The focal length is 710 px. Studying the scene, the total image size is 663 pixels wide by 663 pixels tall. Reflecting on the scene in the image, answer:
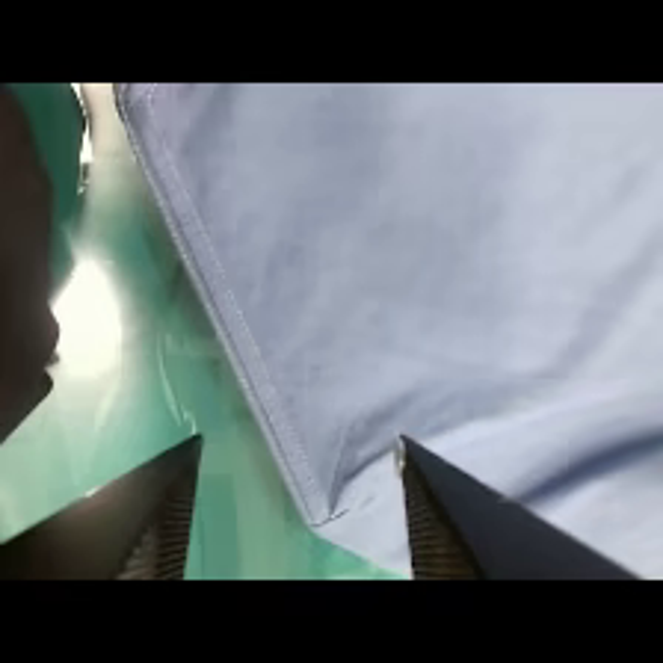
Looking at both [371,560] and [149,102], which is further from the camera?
[371,560]

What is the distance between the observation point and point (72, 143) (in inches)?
8.78

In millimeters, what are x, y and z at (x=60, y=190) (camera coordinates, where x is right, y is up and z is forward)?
(-80, 49, 228)

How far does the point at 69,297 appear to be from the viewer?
0.790 ft

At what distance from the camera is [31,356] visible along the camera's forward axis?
23.6 centimetres

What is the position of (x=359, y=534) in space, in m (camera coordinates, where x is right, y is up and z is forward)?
(0.020, -0.077, 0.286)

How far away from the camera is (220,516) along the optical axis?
27.6 cm

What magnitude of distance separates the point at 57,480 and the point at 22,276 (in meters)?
0.08

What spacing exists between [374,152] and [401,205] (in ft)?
0.07

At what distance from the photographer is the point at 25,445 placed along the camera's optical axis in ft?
0.84

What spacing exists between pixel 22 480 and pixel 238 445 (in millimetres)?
80

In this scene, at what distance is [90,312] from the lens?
0.24 m

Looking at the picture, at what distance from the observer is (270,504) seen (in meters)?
0.28

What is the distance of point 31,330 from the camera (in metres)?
0.23

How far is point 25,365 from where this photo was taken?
0.23 meters

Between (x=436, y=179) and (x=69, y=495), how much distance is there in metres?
0.17

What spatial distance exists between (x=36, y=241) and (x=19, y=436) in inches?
2.93

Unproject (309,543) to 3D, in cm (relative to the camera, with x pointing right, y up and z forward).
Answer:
(0.0, -8.1, 28.8)

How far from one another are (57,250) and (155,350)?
46mm
